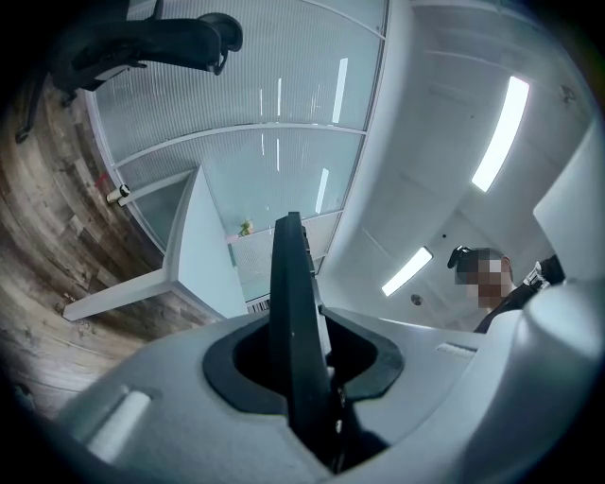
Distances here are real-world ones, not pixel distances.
Q1. What distance separates pixel column 323, row 259 from pixel column 255, row 245? Answer in a sentence.
A1. As the crow flies, pixel column 323, row 259 to pixel column 255, row 245 is 1.62 m.

Q2. So how much further back is pixel column 230, row 237 than pixel column 225, row 257, then? Answer in a sentence.
A2. In this image, pixel column 230, row 237 is behind pixel column 225, row 257 by roughly 0.27 m.

Q3. Depth of pixel column 381, row 183 from the viewer? Answer in a sentence.
A3. The distance from the camera to pixel column 381, row 183 is 2.10 m.

Q4. Pixel column 255, row 245 — depth? Answer in a sentence.
A4. Relative to the camera, pixel column 255, row 245 sits at a depth of 1.79 m.

Q5. Ranking pixel column 380, row 224 and pixel column 208, row 189 by distance from the camera, which comes out farther? Answer in a sentence.
A5. Checking pixel column 380, row 224 against pixel column 208, row 189, the farther from the camera turns out to be pixel column 380, row 224.

Q6. Could you tell me how far apart pixel column 208, row 189 and pixel column 380, row 224 really are? Answer in a sentence.
A6. The direct distance between pixel column 208, row 189 and pixel column 380, row 224 works out to 2.73 m.

Q7. Give me the range from the camera to pixel column 323, row 259. Answer in a sentence.
A7. By my estimate, pixel column 323, row 259 is 2.98 m from the camera.

